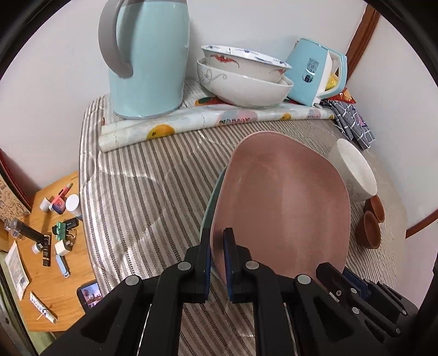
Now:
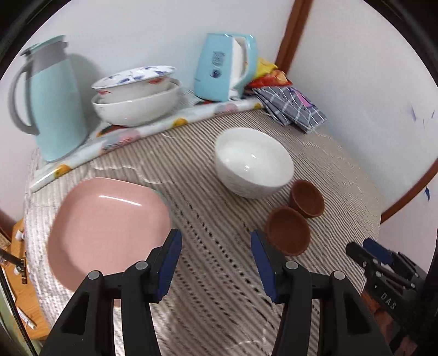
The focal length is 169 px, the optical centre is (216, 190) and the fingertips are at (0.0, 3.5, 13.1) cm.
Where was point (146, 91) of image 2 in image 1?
[270, 76]
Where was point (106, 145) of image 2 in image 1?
[224, 117]
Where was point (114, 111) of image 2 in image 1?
[238, 84]
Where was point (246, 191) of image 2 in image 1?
[354, 194]
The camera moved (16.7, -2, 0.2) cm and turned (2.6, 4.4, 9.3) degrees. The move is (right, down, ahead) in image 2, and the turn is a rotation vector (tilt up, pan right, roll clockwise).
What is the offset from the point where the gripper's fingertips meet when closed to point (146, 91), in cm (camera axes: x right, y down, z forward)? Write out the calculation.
In image 1: (270, 76)
Lens distortion: too large to triangulate
Depth by eye: about 23.6 cm
Right of the camera: about -12.0 cm
Down from the camera: about -17.1 cm
Offset = (right, down, depth) - fingertips = (-12.0, -17.1, 23.6) - (0.0, 3.5, 13.1) = (-12.0, -20.6, 10.5) cm
If I closed now, would that point be between the fingertips? no
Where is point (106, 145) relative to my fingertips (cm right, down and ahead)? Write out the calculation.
In image 1: (224, 117)
Lens distortion: too large to triangulate
Depth by eye: about 23.9 cm
Right of the camera: about -19.1 cm
Down from the camera: about -7.8 cm
Offset = (right, down, depth) - fingertips = (-19.1, -7.8, 23.9) - (0.0, 3.5, 13.1) = (-19.1, -11.3, 10.8) cm
If I closed now, would that point be between the fingertips? no
